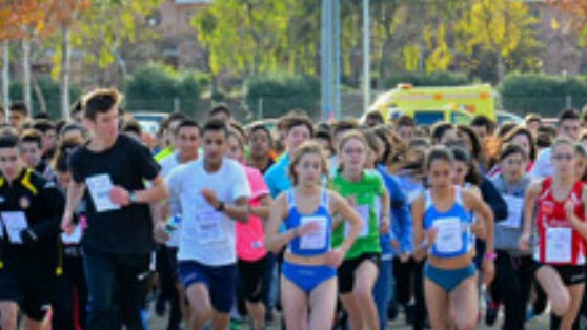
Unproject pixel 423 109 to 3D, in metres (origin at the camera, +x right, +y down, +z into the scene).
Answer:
(2.18, -0.93, 30.09)

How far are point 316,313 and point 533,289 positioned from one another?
217 inches

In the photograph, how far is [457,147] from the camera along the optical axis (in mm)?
13354

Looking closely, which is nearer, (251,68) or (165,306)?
(165,306)

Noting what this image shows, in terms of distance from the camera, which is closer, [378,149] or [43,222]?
[43,222]

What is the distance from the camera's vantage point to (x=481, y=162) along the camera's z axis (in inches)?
607

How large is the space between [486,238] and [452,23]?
57.3 meters

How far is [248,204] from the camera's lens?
433 inches

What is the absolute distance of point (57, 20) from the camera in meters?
46.9

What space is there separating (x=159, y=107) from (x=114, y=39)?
8.45 meters

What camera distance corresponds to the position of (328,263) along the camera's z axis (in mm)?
10941

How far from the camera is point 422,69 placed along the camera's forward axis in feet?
237

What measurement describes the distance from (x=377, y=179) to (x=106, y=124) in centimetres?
235

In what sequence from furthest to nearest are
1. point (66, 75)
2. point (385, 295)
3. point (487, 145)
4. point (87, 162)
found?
point (66, 75) > point (487, 145) > point (385, 295) > point (87, 162)

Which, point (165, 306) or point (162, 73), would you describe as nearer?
point (165, 306)

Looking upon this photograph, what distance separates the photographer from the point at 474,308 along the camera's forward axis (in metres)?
11.1

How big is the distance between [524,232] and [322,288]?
5.71 feet

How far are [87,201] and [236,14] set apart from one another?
5842 cm

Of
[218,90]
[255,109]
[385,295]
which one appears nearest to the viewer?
[385,295]

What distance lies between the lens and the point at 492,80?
75470mm

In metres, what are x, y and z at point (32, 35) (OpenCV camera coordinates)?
(-6.93, -3.45, 48.02)

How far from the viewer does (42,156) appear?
14.7 meters

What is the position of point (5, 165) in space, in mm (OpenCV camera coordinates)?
(-1847, 3, 11640)
